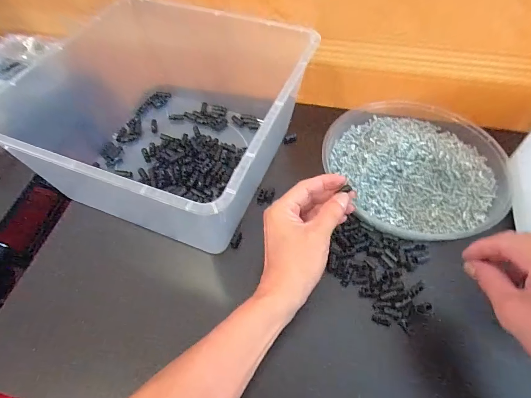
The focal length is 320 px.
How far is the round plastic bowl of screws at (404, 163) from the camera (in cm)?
42.5
